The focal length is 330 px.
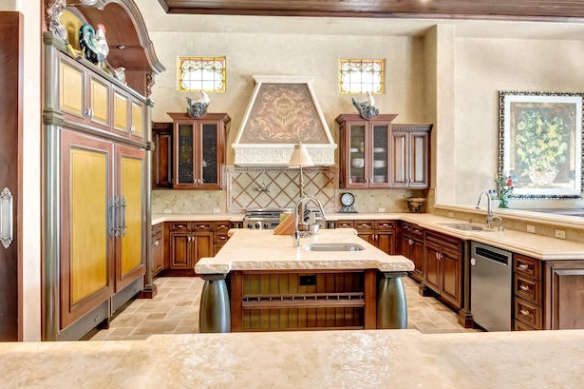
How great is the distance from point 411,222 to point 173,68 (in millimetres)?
4601

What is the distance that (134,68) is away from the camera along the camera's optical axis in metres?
4.05

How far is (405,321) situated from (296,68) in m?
4.74

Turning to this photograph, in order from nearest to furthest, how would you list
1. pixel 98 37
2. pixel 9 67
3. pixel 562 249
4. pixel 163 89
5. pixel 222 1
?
pixel 9 67 < pixel 562 249 < pixel 98 37 < pixel 222 1 < pixel 163 89

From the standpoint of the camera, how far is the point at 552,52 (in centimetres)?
572

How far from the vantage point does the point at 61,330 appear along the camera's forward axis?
2419 mm

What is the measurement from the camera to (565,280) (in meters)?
2.38

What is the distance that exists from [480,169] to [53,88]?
6.01 m

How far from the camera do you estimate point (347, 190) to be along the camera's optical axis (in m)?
5.78

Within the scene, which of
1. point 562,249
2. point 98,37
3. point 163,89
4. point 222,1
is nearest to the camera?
point 562,249

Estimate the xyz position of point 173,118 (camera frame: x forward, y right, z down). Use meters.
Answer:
(5.16, -1.86, -1.19)

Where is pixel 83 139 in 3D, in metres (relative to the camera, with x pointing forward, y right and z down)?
(2.67, -1.69, -0.45)

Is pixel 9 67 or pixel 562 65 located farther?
pixel 562 65

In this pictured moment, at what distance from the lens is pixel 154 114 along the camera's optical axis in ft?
18.3

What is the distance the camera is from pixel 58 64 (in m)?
2.37

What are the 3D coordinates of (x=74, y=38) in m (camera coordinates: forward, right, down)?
(3.30, -2.18, -1.57)

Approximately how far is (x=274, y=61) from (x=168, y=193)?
9.54ft

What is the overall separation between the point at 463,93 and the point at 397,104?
1.14 meters

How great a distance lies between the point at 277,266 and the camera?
203 centimetres

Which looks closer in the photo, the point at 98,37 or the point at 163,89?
the point at 98,37

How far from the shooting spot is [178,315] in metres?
3.54

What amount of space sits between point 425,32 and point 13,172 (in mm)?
5961

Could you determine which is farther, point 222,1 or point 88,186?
point 222,1
